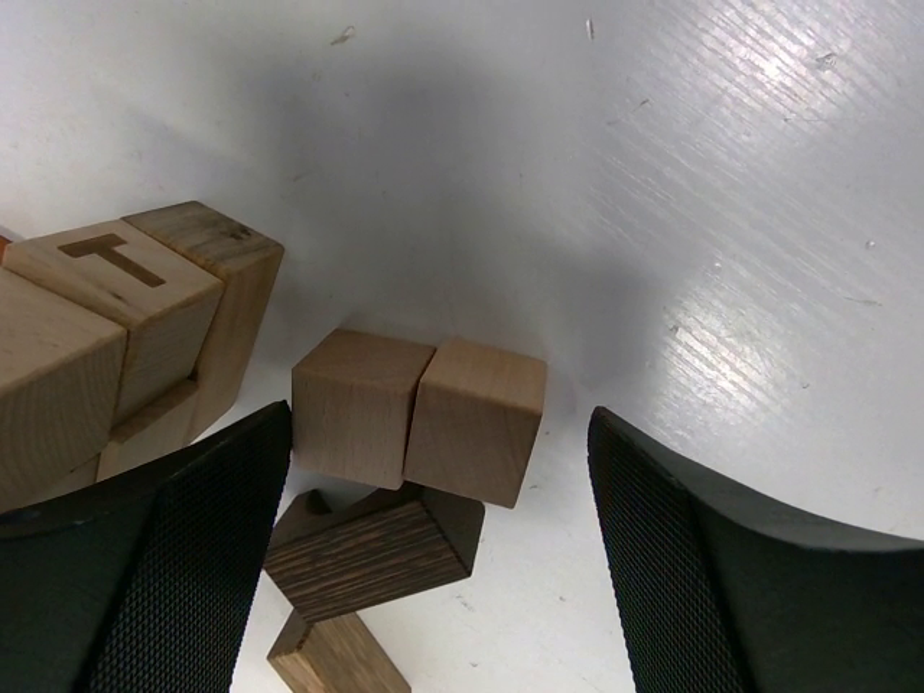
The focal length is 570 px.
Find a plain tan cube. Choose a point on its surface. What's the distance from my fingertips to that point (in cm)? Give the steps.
Where the fingertips would meet: at (437, 417), depth: about 14.9 cm
Plain tan cube: at (354, 386), depth: about 13.7 cm
Ahead = object depth - fingertip depth = 13.7 - 14.9 = -1.2 cm
Right of the fingertips: about -2.0 cm
Down from the fingertips: about -0.9 cm
Straight-line distance = sqrt(ahead^2 + right^2 + down^2) = sqrt((-1.2)^2 + (-2.0)^2 + (-0.9)^2) = 2.5 cm
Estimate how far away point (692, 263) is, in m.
0.14
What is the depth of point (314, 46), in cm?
13.6
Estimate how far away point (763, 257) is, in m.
0.14
